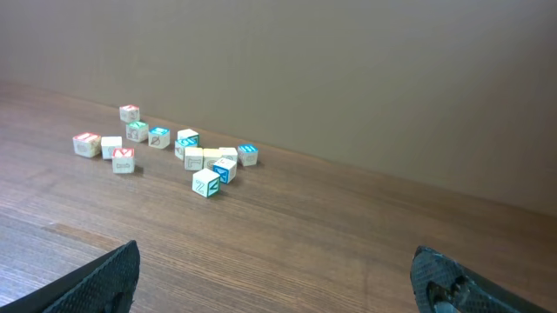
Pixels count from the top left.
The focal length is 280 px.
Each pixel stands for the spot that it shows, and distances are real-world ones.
**Question:** What is the distance between point column 494, row 127 and point column 354, row 228, measured point to point?
**Answer:** 14.5 in

**Question:** What is the distance between point column 489, row 58 and point column 520, row 196, measured point to point?
**Answer:** 11.9 in

**Question:** What is the distance between point column 49, row 254 and point column 53, row 203, measured point to point?
**Answer:** 3.7 in

**Question:** the depth at point column 520, row 196?
**Answer:** 23.1 in

**Question:** How far is point column 489, row 58 from where the picture was taken?
**Answer:** 19.8 in

**Question:** Which is at a greater distance from the camera, point column 53, row 203 or point column 49, row 254?
**Answer:** Point column 53, row 203

**Question:** Estimate the distance from the camera to point column 354, row 228.
**Answer:** 16.9 in

**Question:** the depth at point column 370, row 23?
**Answer:** 20.4 in

